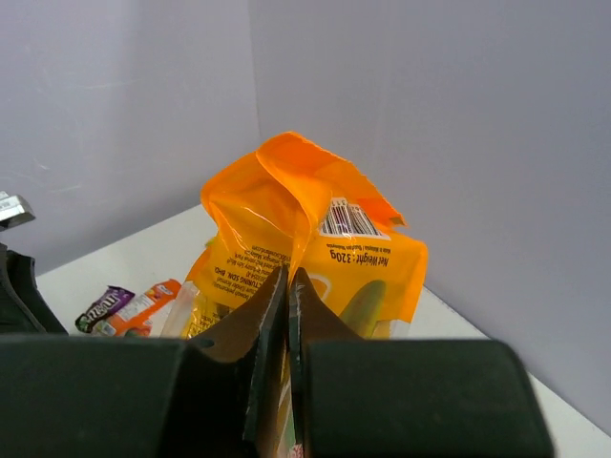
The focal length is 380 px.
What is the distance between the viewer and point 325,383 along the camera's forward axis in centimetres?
3.1

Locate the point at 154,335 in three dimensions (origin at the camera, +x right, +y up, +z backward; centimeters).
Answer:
(-26.7, -17.7, -65.5)

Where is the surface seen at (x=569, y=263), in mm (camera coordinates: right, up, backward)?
(365, -40, -513)

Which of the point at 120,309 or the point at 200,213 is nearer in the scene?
the point at 120,309

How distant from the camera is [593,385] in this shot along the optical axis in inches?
22.09

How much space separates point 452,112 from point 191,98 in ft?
1.865

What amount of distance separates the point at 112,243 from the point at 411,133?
699 mm

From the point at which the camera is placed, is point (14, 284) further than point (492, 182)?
No

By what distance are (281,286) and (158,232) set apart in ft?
2.786

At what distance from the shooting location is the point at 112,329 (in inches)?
26.08

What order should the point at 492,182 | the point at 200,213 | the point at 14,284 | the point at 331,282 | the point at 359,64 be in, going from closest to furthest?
the point at 331,282 → the point at 14,284 → the point at 492,182 → the point at 359,64 → the point at 200,213

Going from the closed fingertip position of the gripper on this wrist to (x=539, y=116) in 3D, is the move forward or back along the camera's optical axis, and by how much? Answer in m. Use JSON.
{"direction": "forward", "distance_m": 0.315}

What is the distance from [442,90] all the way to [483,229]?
0.229m

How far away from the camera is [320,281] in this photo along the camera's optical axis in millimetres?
156

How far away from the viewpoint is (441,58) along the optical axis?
0.536 meters

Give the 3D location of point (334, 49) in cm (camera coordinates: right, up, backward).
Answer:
(5.3, 34.2, -68.5)

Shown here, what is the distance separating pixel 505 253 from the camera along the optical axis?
589mm

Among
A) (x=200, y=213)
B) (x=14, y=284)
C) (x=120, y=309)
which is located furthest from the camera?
(x=200, y=213)

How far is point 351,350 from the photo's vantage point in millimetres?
33

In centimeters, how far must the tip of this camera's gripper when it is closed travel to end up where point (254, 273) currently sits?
1.7

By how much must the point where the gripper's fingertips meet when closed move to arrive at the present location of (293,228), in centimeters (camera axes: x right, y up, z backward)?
(0.1, 1.9, -0.3)

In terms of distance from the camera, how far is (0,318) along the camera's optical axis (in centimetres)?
37.4

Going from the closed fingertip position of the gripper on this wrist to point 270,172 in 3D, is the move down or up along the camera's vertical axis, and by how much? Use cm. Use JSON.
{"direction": "up", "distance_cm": 4.1}

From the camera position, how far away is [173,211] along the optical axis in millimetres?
975

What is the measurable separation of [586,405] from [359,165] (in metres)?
0.567

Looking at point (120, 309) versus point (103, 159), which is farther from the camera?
point (103, 159)

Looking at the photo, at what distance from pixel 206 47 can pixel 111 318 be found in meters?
0.586
